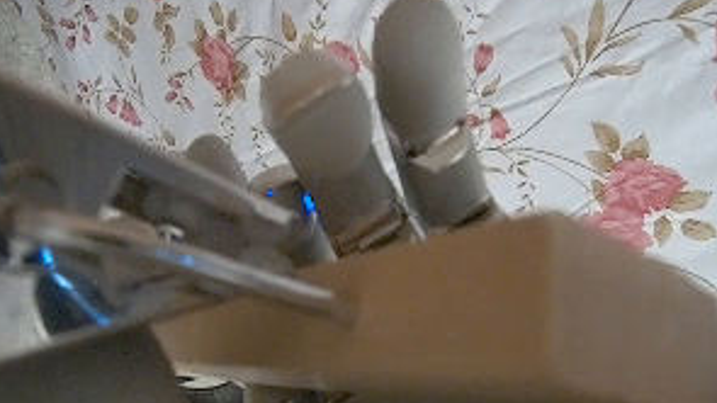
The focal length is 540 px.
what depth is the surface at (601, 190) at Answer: ~489 millimetres.
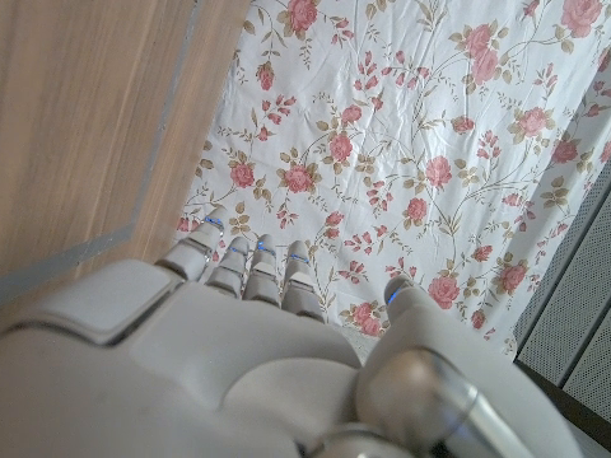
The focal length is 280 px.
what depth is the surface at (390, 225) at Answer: ~679 millimetres.
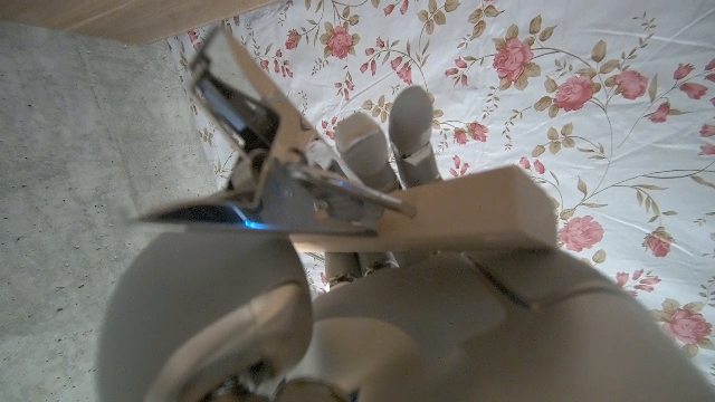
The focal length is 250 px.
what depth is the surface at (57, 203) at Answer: ~601 millimetres.
